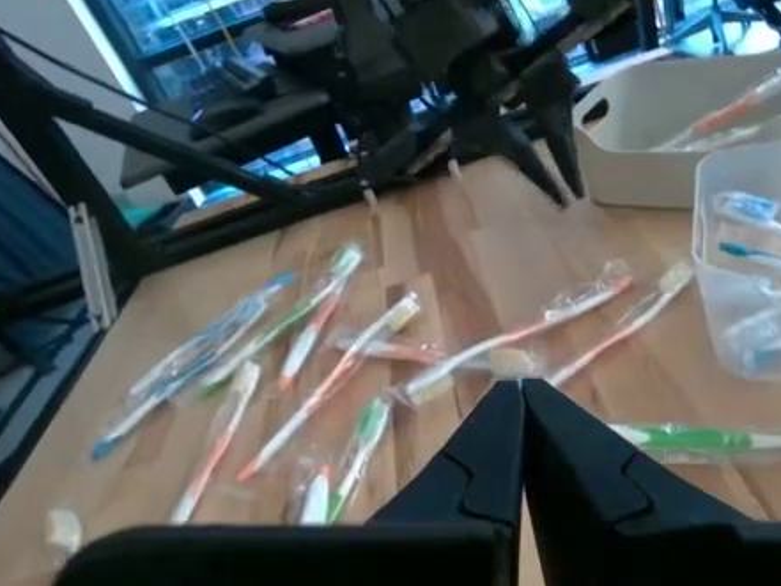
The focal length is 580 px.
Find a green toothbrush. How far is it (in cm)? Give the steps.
Pixel: (349, 257)
Opposite edges: (203, 396), (360, 248)
Apparent size = √((360 − 203)² + (396 − 248)²) = 216 px
Actual size ≈ 19.5 cm
Distance = focal length × actual size ÷ apparent size = 580 × 19.5 ÷ 216 = 52.4 cm
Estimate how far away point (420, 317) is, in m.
0.467
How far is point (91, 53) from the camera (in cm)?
292.5
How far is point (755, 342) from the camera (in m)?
0.328
